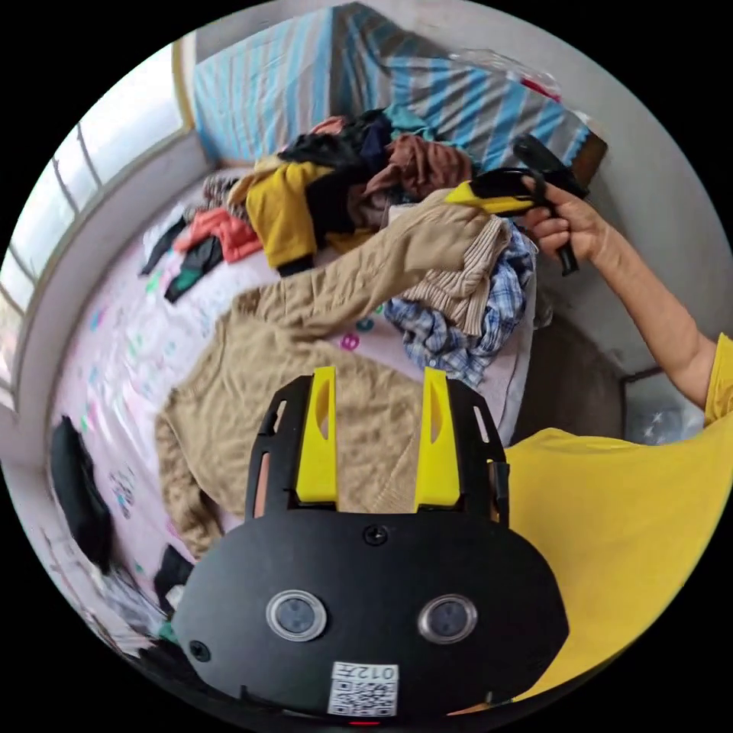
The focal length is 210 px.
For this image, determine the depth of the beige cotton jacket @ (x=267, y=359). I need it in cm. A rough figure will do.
48
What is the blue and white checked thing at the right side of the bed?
A piece of clothing, likely a plaid shirt
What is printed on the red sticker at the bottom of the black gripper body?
The sticker is white, with a QR code and 012左.
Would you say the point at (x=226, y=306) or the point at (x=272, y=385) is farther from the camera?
point at (x=226, y=306)
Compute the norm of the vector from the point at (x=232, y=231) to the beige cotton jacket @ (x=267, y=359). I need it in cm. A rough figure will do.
50
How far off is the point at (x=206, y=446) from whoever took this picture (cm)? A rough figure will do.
41
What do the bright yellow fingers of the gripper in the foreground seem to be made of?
Plastic
